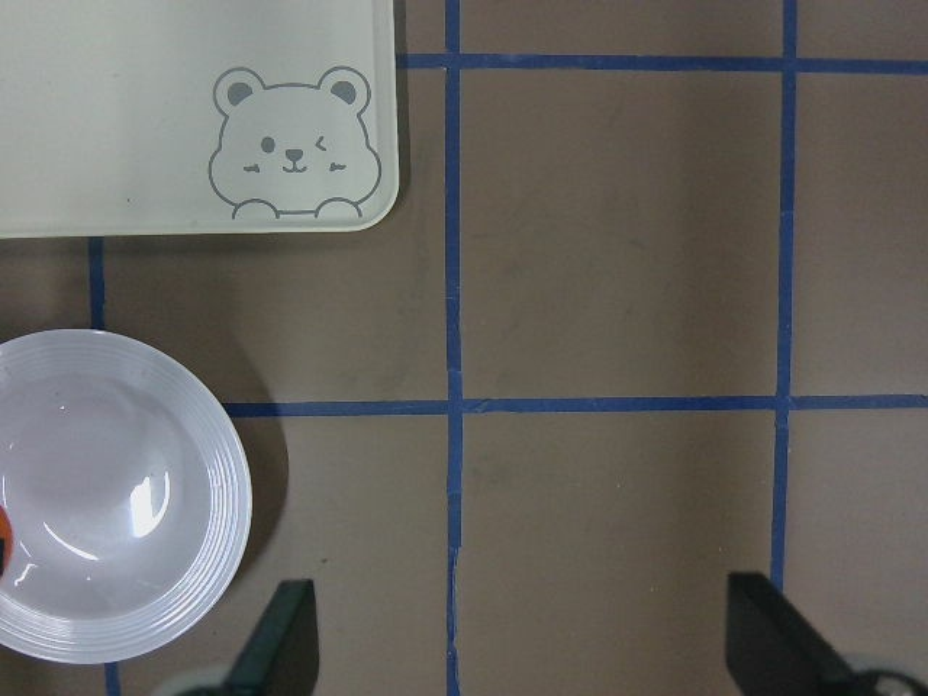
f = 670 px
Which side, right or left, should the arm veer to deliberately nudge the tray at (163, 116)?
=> Left.
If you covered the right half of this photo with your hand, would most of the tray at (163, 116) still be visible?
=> Yes.
